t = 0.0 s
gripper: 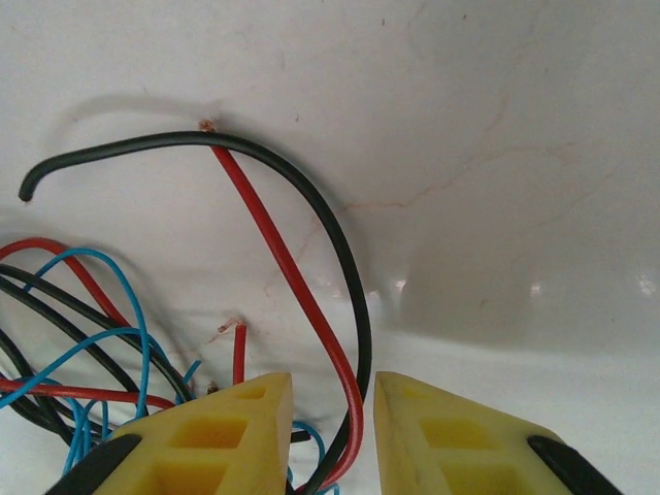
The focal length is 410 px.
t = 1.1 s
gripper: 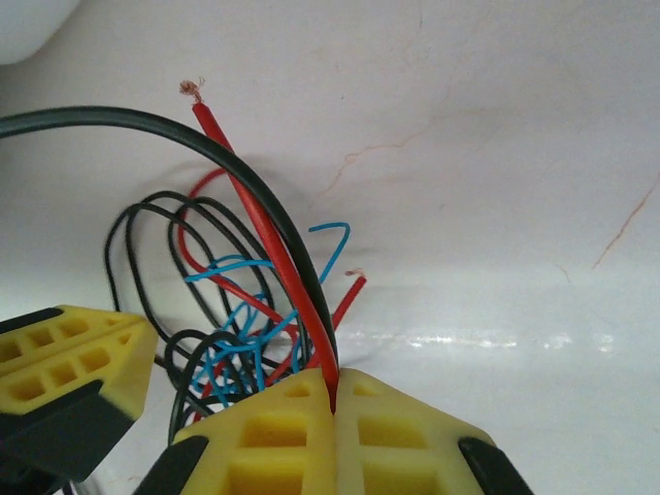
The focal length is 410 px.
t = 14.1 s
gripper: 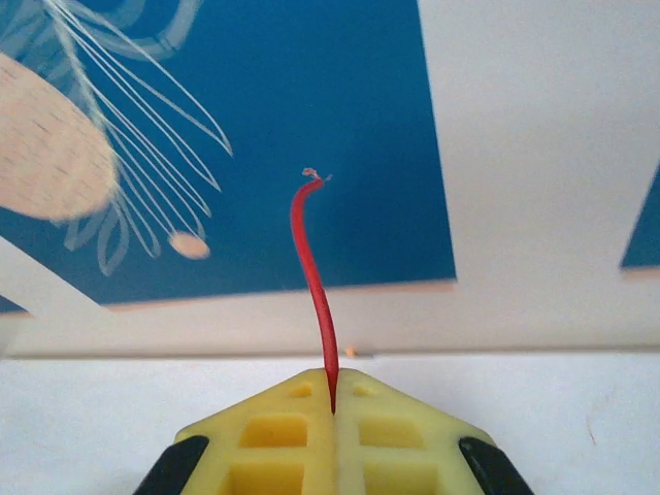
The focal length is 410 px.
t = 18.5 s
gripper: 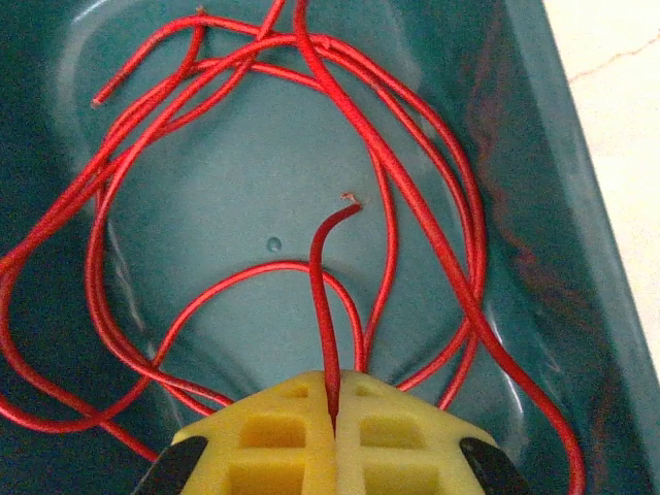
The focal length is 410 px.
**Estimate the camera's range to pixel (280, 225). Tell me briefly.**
The distance from the camera to pixel (280, 225) is 0.146m.

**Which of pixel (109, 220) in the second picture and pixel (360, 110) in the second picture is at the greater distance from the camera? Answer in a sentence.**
Ranking pixel (109, 220) in the second picture and pixel (360, 110) in the second picture by depth, the farther comes out as pixel (109, 220) in the second picture.

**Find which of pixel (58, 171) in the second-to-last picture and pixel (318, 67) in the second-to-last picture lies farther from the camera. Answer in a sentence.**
Seen from the camera, of pixel (58, 171) in the second-to-last picture and pixel (318, 67) in the second-to-last picture the further one is pixel (58, 171) in the second-to-last picture.

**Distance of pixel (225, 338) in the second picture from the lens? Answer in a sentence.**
From where the picture was taken, pixel (225, 338) in the second picture is about 0.186m away.

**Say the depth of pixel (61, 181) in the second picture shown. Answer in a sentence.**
Looking through the camera, pixel (61, 181) in the second picture shown is about 0.218m away.

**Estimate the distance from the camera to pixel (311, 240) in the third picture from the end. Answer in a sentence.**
The range from the camera to pixel (311, 240) in the third picture from the end is 0.184m.

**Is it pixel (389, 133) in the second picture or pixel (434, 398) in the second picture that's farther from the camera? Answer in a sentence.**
In terms of distance to the camera, between pixel (389, 133) in the second picture and pixel (434, 398) in the second picture the larger belongs to pixel (434, 398) in the second picture.

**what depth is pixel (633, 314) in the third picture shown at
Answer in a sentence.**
Pixel (633, 314) in the third picture shown sits 0.365m from the camera.

